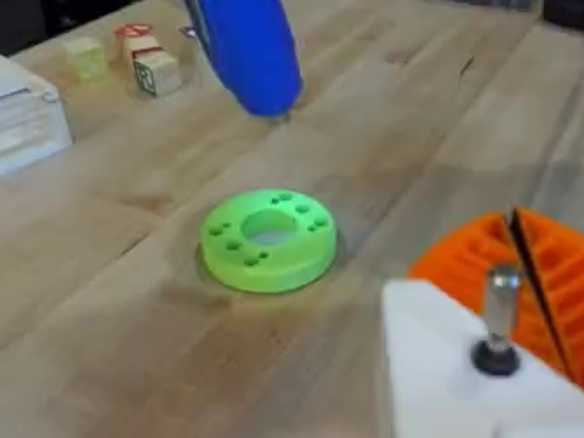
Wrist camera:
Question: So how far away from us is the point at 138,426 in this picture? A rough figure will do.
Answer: 33 centimeters.

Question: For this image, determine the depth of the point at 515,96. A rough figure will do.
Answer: Somewhere near 60 centimeters.

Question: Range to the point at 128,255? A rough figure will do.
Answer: I'd say 43 centimeters.

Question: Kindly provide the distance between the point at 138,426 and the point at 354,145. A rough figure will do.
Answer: roughly 30 centimeters

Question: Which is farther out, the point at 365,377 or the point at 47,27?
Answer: The more distant is the point at 47,27.

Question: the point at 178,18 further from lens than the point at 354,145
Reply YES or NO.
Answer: YES

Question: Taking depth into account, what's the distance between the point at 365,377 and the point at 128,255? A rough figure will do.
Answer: About 18 centimeters, straight-line.

